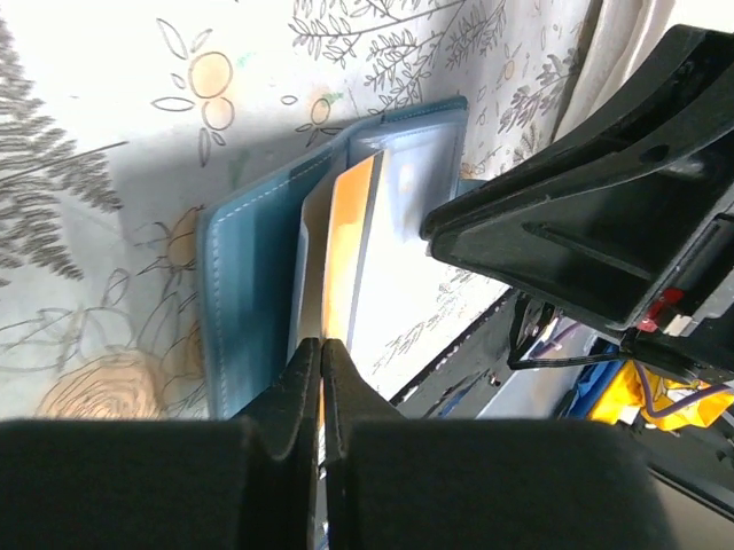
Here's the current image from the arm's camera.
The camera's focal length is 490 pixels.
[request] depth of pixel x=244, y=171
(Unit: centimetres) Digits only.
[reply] 14.3
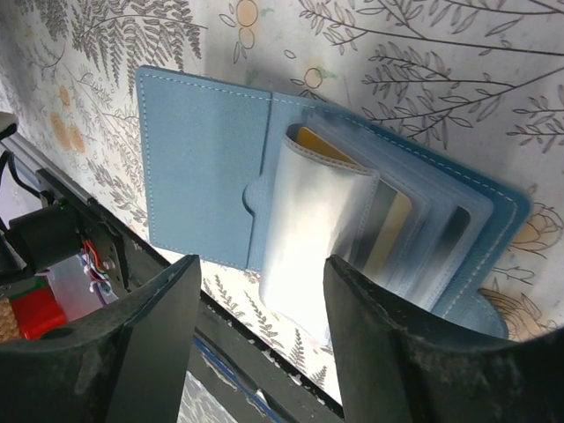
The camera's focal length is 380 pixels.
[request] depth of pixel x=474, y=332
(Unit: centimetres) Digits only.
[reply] 7.7
